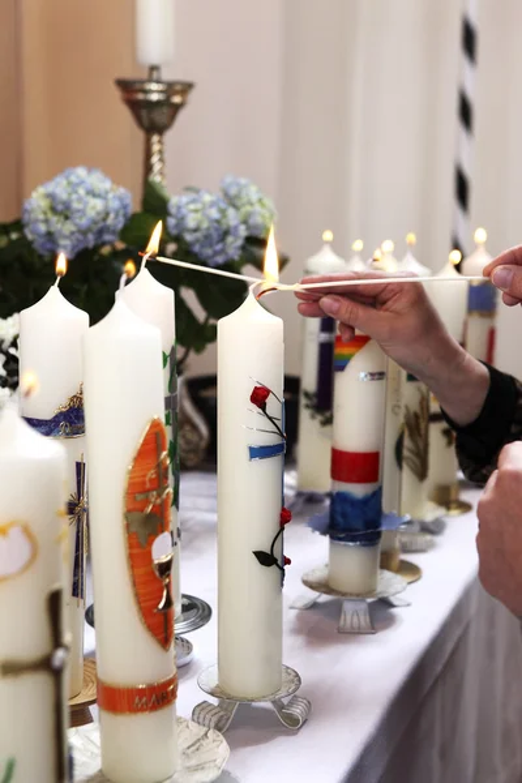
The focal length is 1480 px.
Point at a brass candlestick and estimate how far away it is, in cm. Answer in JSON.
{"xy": [154, 114], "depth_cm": 218.8}
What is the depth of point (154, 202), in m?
2.059
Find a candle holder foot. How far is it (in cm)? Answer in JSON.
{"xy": [231, 702], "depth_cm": 130.9}
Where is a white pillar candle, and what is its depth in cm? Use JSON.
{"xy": [131, 548], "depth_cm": 115.0}
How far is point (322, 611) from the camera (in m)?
1.586
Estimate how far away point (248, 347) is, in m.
1.271
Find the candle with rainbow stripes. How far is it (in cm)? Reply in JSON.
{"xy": [355, 465], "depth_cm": 156.6}
